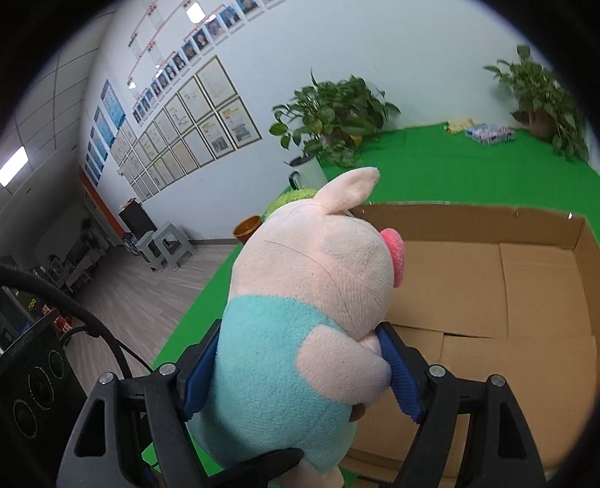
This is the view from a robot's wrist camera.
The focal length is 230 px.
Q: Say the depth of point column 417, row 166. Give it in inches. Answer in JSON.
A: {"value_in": 22.5}
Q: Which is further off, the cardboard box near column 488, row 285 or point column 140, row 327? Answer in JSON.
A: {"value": "point column 140, row 327"}
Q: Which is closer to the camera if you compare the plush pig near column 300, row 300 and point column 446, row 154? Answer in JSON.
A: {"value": "plush pig near column 300, row 300"}
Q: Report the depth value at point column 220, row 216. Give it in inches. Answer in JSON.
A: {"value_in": 83.7}
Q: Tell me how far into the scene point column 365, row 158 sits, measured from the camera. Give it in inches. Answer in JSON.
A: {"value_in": 29.1}
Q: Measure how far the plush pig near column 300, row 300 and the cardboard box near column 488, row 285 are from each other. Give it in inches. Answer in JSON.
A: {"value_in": 12.1}
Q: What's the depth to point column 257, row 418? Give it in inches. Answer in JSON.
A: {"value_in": 2.6}
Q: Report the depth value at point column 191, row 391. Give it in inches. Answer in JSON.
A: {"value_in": 2.5}
